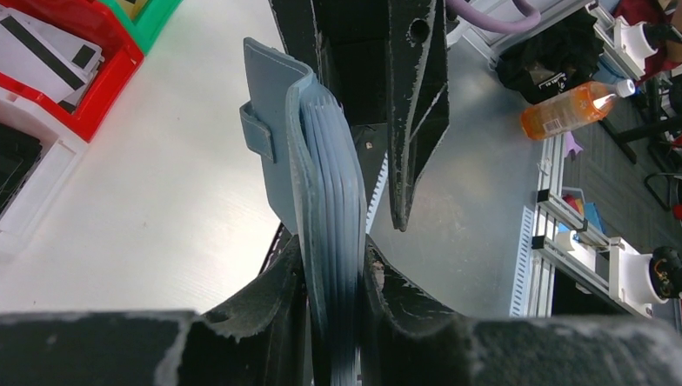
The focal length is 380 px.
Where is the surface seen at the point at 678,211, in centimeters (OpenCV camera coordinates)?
(322.3, 17.9, 359.2)

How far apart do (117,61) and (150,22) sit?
0.221 ft

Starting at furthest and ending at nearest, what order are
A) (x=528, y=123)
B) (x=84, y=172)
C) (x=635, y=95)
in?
(x=635, y=95)
(x=528, y=123)
(x=84, y=172)

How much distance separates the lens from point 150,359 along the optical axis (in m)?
0.032

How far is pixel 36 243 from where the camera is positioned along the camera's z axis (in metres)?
0.358

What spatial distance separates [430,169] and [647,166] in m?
3.939

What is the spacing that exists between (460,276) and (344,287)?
23.40 inches

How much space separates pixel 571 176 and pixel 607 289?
2.139 m

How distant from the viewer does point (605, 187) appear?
115.82 inches

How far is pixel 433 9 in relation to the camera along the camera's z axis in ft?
0.480

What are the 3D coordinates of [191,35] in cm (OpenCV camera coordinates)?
(-19.5, -20.7, 48.7)

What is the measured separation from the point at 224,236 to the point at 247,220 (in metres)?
0.035

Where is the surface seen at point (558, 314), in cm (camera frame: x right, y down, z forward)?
(49.7, 27.7, 85.6)

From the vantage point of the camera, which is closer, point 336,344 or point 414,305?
point 414,305

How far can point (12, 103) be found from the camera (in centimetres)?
31.0

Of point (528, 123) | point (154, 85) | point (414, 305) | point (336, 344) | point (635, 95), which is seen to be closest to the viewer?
point (414, 305)

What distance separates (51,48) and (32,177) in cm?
14.1

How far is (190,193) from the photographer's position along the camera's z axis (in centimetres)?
44.3

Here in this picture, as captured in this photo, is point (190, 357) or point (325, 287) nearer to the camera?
point (190, 357)

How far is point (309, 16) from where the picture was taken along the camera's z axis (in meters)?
0.159

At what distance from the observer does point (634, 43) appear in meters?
1.214

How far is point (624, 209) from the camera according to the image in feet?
9.923

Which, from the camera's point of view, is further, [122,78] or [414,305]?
[122,78]
